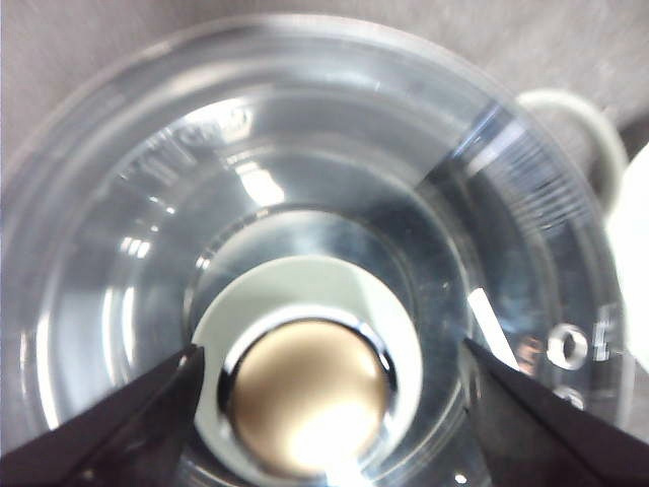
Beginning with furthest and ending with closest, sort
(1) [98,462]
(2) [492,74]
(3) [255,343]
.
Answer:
(2) [492,74], (3) [255,343], (1) [98,462]

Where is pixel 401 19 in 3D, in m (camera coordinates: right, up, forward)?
(0.044, 0.155, 0.321)

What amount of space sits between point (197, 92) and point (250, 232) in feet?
0.364

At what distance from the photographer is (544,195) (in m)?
0.186

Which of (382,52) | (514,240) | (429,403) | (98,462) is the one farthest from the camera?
(429,403)

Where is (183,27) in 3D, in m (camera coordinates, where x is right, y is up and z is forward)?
(-0.103, 0.143, 0.308)

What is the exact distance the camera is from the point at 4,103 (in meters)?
0.297

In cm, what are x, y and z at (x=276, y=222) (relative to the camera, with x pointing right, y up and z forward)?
(-3.6, 1.2, 27.1)

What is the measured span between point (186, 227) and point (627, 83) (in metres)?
0.320

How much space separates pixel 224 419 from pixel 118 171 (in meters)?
0.112

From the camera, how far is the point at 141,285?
0.787 ft

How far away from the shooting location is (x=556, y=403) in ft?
0.298

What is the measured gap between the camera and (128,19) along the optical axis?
0.305m

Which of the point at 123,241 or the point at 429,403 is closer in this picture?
the point at 123,241

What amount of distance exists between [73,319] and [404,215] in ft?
0.563

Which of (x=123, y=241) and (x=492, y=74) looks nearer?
(x=123, y=241)

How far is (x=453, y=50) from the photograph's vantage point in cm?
32.3

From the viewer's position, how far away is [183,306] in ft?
0.869

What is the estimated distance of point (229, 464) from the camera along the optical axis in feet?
0.454

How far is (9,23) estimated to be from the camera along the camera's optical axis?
0.298 m

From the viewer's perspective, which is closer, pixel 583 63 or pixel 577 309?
pixel 577 309

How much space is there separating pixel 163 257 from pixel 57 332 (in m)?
0.069

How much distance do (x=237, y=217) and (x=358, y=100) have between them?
0.111m
